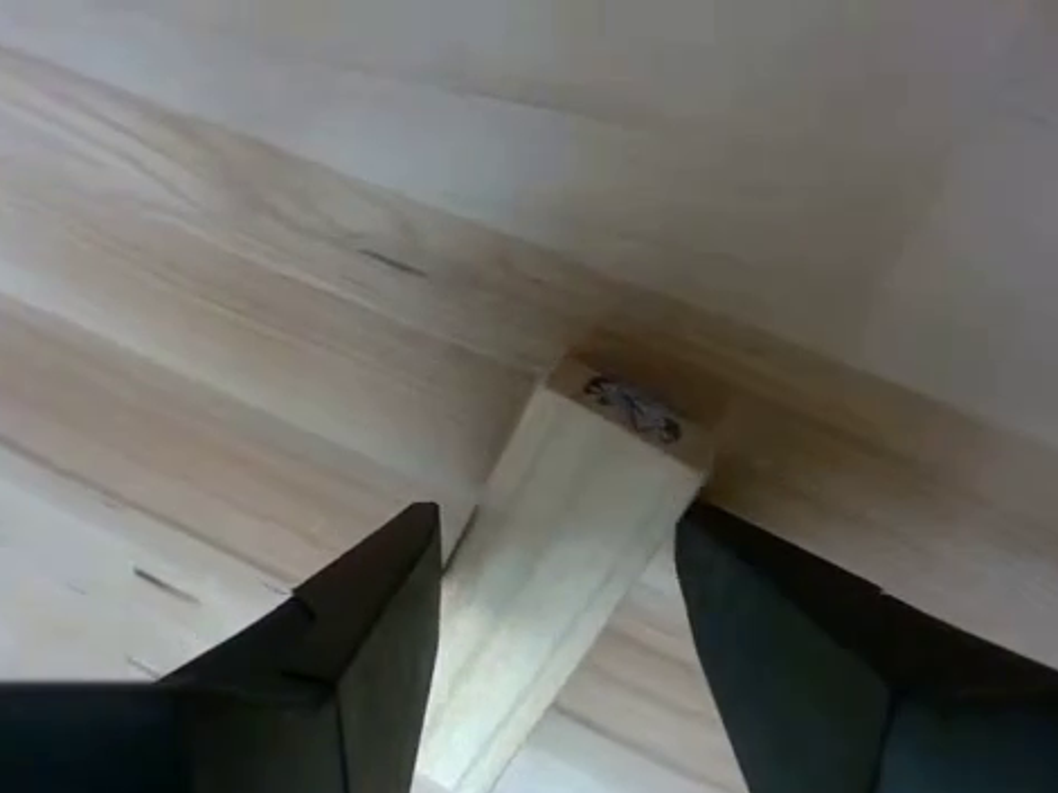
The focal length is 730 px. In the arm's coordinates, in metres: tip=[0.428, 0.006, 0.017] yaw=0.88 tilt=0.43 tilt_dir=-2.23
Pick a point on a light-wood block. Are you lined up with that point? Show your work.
Light-wood block: at (566, 573)
Spot straight below the gripper: (558, 540)
Gap right in the image ≈ 0.005 m
Gap up in the image ≈ 0.000 m
Image right, in the arm's axes = (cos(yaw), sin(yaw)) = (cos(0.88), sin(0.88)) = (0.637, 0.771)
Image up, in the arm's axes = (-sin(yaw), cos(yaw)) = (-0.771, 0.637)
Move = gap right × image right + gap up × image up = 0.005 × (0.637, 0.771) + 0.000 × (-0.771, 0.637) = (0.003, 0.004) m
Target = tip + move = (0.428, 0.006) + (0.003, 0.004) = (0.431, 0.010) m
Length of the move = √(0.003² + 0.004²) = 0.005 m
Lined up (within 0.02 m)? 0.005 < 0.02, so yes
